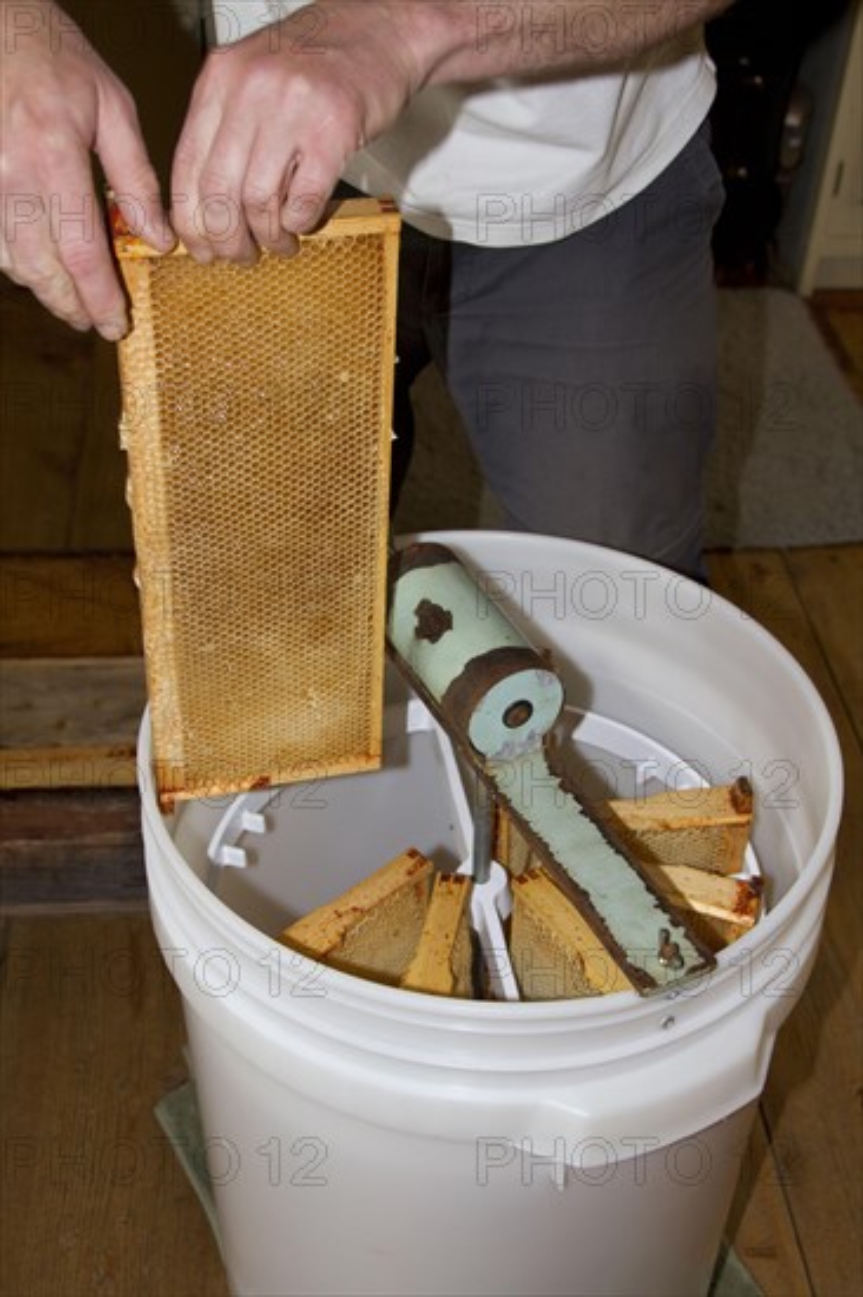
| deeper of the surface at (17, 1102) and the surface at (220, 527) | the surface at (17, 1102) |
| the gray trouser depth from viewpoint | 7.6 feet |
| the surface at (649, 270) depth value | 7.6 feet |
